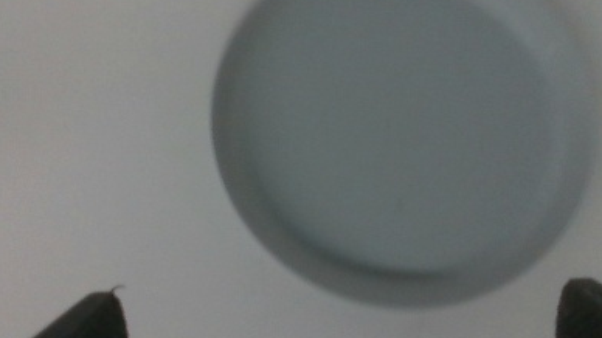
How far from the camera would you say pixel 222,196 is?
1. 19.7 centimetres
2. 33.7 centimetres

2

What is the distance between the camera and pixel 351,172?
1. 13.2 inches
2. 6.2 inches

1

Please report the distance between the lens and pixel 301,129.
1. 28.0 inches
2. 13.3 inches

2

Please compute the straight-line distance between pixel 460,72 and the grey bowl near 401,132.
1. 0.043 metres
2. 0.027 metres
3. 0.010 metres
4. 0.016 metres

1

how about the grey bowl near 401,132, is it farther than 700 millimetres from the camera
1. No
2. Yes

1

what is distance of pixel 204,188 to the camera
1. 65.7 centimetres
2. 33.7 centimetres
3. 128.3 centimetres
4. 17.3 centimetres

2

